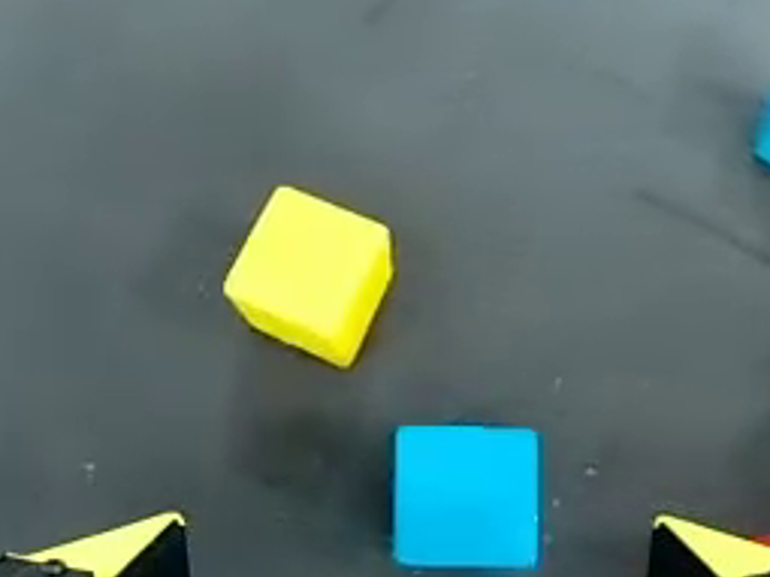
Operator: To carry the blue cube at <469, 493> over to the yellow cube at <309, 273>, should the arm head toward the right side of the frame?
1. no
2. yes
Robot: 1
Operator: If a robot used the blue cube at <469, 493>'s position as its estimate of where the yellow cube at <309, 273> is, which way would that estimate be off in the image, left or right?
1. left
2. right
Robot: 2
